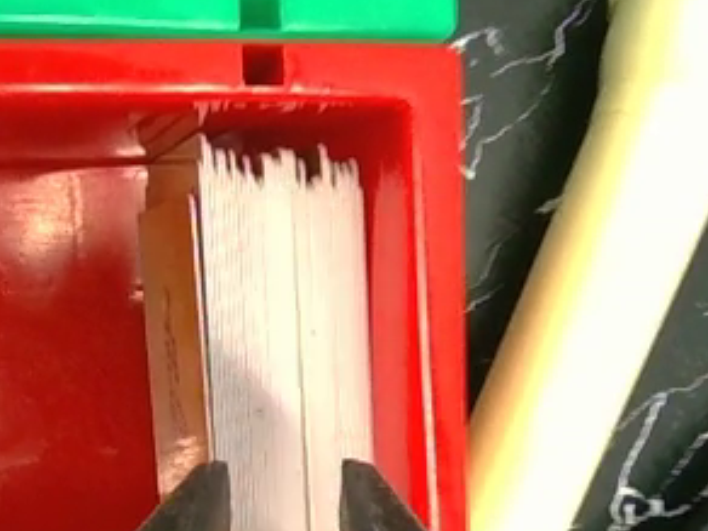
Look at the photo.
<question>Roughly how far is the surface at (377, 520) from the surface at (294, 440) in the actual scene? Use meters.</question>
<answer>0.074 meters</answer>
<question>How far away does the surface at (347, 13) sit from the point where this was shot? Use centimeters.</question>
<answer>17.0 centimeters</answer>
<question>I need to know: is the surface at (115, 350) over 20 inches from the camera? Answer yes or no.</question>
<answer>No</answer>
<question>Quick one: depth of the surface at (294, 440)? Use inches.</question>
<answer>7.3 inches</answer>
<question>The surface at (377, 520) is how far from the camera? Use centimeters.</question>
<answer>11.3 centimeters</answer>
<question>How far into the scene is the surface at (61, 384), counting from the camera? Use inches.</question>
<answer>8.9 inches</answer>
